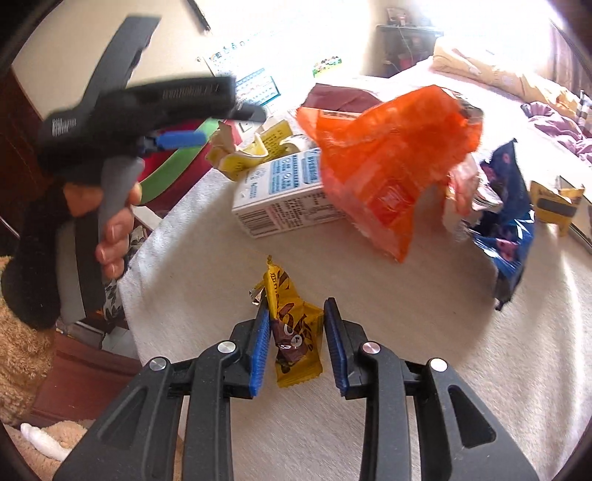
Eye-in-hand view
Could you figure out which of the spot at (374, 87) and the spot at (119, 313) is farther away? Use a full sentence. Of the pair the spot at (374, 87) and the spot at (119, 313), the one farther out is the spot at (119, 313).
Depth of the spot at (304, 246) from the viewer? Measure in centimetres. Use a full sentence. The depth of the spot at (304, 246) is 17.6 centimeters.
Find the real distance, not the image one, between the spot at (329, 235) and the spot at (304, 246). Measure in centimetres. Use a full sentence. The distance from the spot at (329, 235) to the spot at (304, 246) is 2.1 centimeters.
Need depth of the spot at (246, 174) from the camera. Measure in centimetres. Use a full sentence. The depth at the spot at (246, 174) is 18.0 centimeters.
What is the distance between the camera and the spot at (360, 164)? Measure in centimetres. Use a full sentence. In this image, the depth of the spot at (360, 164) is roughly 11.7 centimeters.
Order the spot at (277, 275) and the spot at (329, 235) by distance to the camera: which is closest? Use a full sentence. Comparing the spot at (277, 275) and the spot at (329, 235), the smaller distance from the camera belongs to the spot at (277, 275).
Give me the direct distance from the spot at (374, 87) to the spot at (277, 275). Measure in centimetres. Use a full sentence. As the crow flies, the spot at (374, 87) to the spot at (277, 275) is 35.3 centimeters.
Find the real distance, not the image one, between the spot at (246, 174) and the spot at (360, 164). Measure in centimetres. Use a full sentence. The distance of the spot at (246, 174) from the spot at (360, 164) is about 10.0 centimeters.
